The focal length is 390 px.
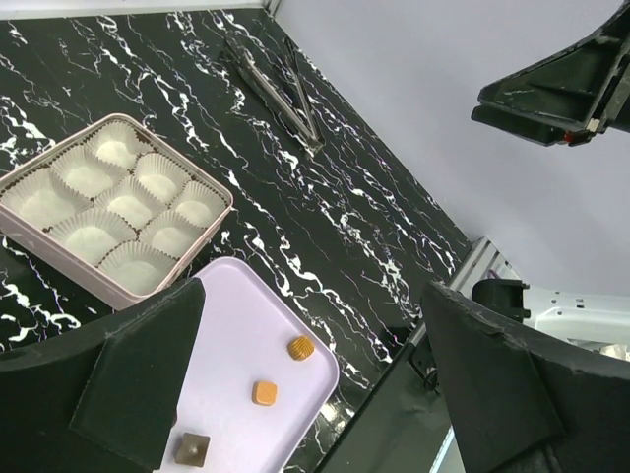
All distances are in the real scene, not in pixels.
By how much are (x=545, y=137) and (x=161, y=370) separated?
397mm

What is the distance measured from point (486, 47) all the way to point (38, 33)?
2.336ft

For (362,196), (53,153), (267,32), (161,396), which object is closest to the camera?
(161,396)

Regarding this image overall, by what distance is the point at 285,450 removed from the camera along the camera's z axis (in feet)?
1.386

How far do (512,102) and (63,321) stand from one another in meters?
0.461

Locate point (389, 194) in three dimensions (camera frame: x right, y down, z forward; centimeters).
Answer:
(14.2, -8.9, 75.1)

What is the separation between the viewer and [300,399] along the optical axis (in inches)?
18.17

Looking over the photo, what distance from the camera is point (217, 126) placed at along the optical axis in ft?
2.008

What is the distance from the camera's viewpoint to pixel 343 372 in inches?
20.16

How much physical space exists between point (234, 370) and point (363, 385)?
0.183 metres

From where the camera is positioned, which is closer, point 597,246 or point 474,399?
point 474,399

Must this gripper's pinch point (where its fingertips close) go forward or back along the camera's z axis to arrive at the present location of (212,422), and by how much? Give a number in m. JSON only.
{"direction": "forward", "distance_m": 0.252}

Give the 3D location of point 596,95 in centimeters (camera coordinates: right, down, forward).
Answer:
(20.9, -10.8, 28.4)

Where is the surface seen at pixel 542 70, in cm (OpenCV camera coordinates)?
(17.6, -13.2, 29.5)

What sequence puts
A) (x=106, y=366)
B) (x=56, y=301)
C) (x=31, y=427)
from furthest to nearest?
1. (x=56, y=301)
2. (x=106, y=366)
3. (x=31, y=427)

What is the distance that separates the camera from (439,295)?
131 mm

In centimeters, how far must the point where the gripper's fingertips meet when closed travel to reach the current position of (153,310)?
6.2

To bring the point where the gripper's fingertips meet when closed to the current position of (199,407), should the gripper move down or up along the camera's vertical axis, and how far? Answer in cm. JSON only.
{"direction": "down", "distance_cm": 15.7}

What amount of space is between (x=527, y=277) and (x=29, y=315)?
0.881 m

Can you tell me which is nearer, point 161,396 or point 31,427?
point 31,427

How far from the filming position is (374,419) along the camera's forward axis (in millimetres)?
499

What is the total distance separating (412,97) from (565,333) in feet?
1.747

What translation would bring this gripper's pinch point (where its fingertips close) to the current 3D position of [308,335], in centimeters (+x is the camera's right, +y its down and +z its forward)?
(-0.8, 10.6, 35.4)

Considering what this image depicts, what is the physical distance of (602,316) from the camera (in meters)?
0.474

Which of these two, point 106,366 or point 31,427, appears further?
point 106,366

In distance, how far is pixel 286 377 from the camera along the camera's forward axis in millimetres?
466

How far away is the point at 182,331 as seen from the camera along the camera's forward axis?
127 mm
